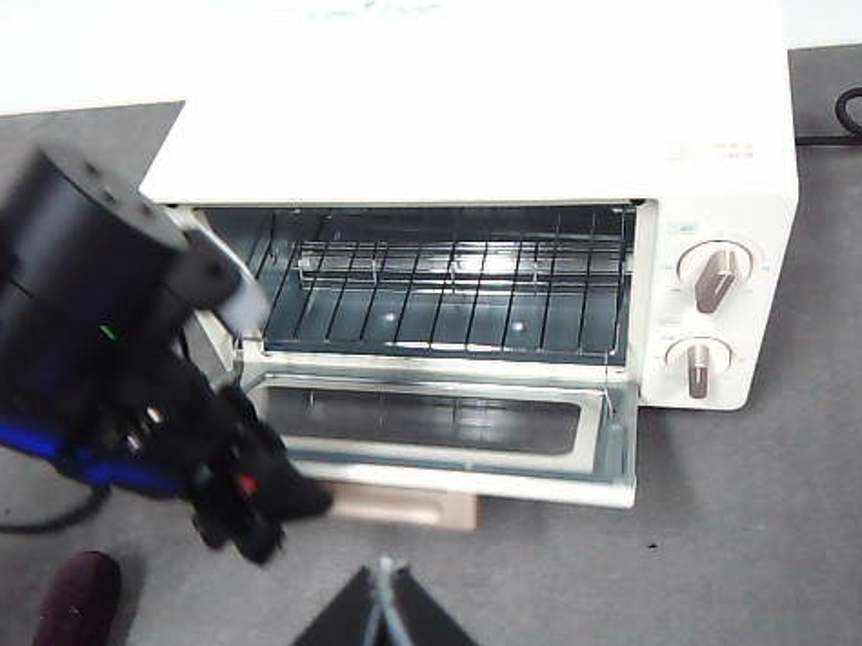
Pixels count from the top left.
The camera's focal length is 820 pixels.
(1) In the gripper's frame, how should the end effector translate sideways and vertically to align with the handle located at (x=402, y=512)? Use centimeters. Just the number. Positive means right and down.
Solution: [1.0, 17.0]
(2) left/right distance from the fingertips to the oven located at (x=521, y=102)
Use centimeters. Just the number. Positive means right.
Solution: 7.6
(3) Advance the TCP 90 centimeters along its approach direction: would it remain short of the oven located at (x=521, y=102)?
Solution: Nope
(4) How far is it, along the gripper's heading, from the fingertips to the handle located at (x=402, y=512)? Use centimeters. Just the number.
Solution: 35.7
